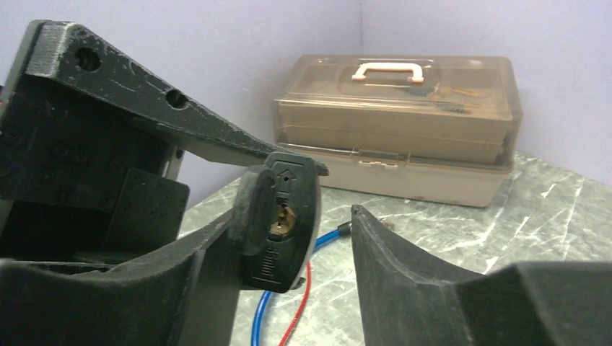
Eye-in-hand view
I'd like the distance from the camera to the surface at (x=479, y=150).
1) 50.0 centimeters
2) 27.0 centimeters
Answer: 1)
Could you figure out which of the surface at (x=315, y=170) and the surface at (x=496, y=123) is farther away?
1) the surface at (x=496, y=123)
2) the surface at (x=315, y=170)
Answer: 1)
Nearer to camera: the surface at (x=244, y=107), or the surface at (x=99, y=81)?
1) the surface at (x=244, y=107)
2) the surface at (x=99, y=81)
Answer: 2)
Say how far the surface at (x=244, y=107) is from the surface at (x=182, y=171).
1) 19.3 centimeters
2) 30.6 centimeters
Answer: 1)
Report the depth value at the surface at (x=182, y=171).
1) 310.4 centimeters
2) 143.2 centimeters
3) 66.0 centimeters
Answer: 3)
